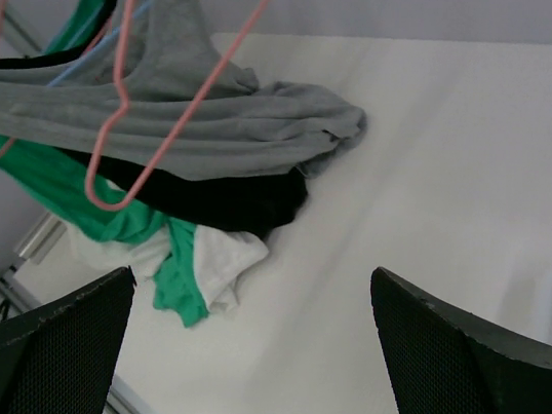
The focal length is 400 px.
(1) hey which is further back, point (450, 0) or point (102, 323)
Return JSON.
Solution: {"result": "point (450, 0)"}
(2) hey which is further back, point (309, 399) or point (348, 55)
Return JSON.
Solution: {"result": "point (348, 55)"}
(3) hey which is further back, point (385, 210) or point (477, 258)
Return JSON.
Solution: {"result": "point (385, 210)"}
(4) Tell me how far into the scene point (466, 300) sits, measured from the camera. In inches, please. Return JSON.
Solution: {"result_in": 17}
